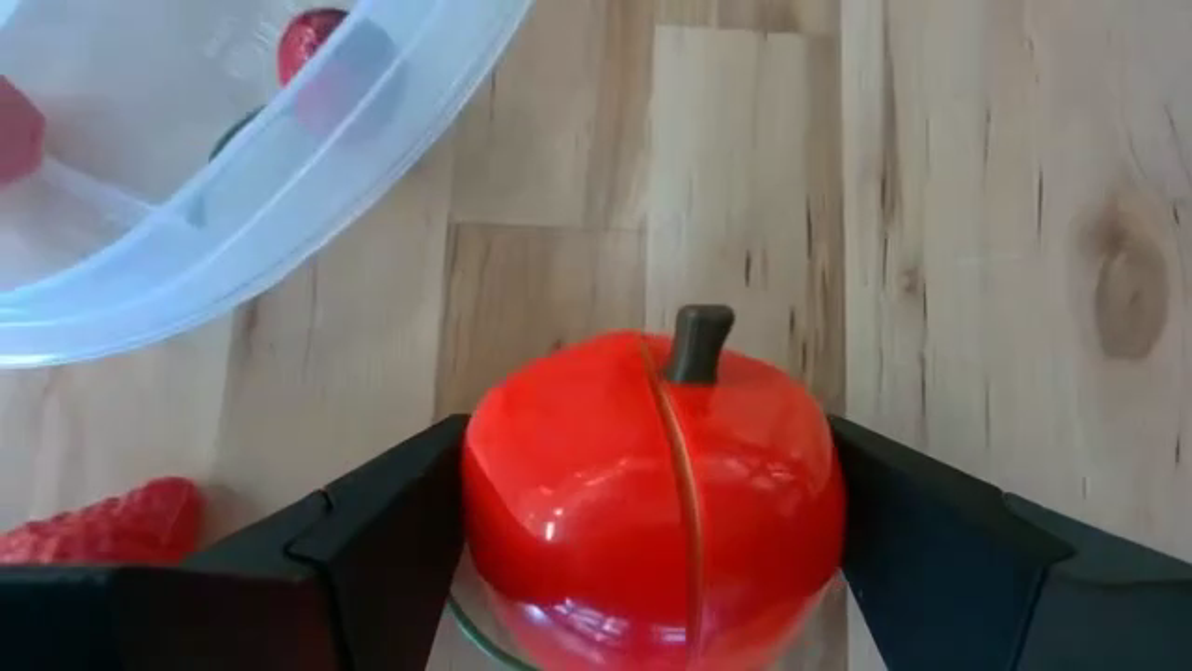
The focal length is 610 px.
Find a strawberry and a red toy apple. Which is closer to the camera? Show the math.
Strawberry: pixel (138, 528), depth ≈ 10.5 cm
Red toy apple: pixel (656, 485), depth ≈ 7.9 cm
Compare the depths: 7.9 < 10.5
Answer: red toy apple
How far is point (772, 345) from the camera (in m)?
0.129
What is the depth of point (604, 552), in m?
0.078
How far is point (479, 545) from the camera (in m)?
0.087
